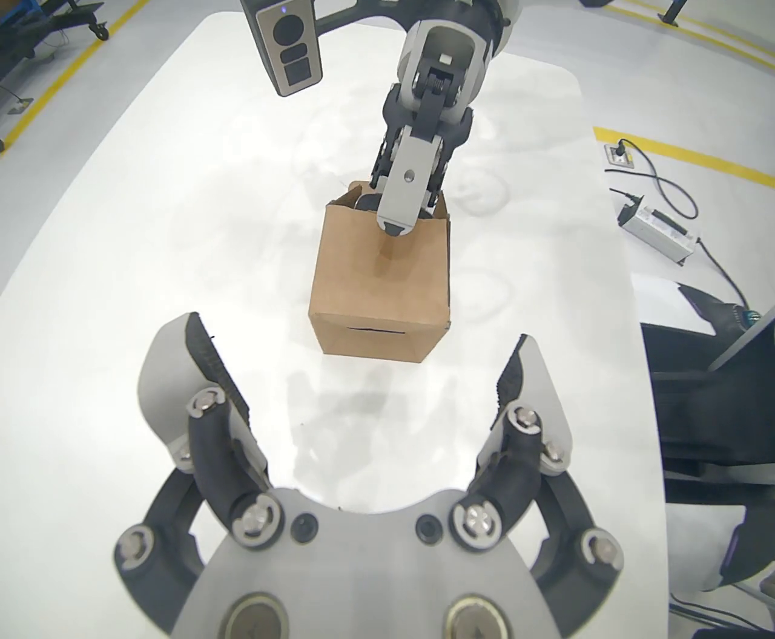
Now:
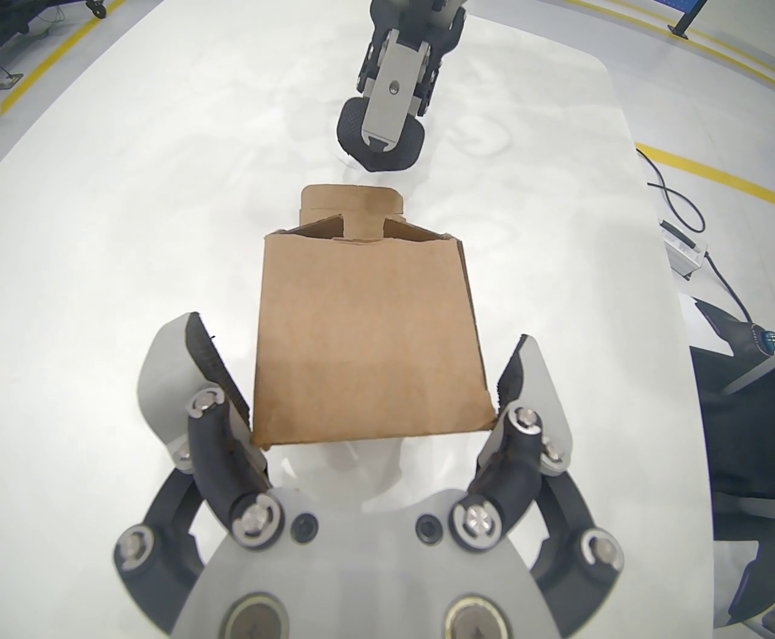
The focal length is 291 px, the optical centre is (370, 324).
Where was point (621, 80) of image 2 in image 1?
[611, 73]
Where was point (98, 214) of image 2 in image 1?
[160, 239]
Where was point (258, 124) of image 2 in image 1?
[279, 159]
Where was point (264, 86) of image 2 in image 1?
[281, 125]
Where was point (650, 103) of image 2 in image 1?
[641, 94]
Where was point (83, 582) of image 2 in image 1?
hidden
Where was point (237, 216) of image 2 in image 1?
[269, 237]
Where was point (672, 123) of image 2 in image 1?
[663, 113]
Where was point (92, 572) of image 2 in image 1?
hidden
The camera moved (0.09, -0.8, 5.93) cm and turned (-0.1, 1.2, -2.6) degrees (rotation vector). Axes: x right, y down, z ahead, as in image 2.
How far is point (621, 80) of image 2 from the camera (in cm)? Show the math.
Same point in image 1: (611, 73)
Lens distortion: too large to triangulate
Depth by eye ≈ 144.4 cm
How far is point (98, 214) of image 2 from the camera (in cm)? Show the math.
Same point in image 1: (160, 239)
Lens distortion: too large to triangulate
Depth by eye ≈ 20.2 cm
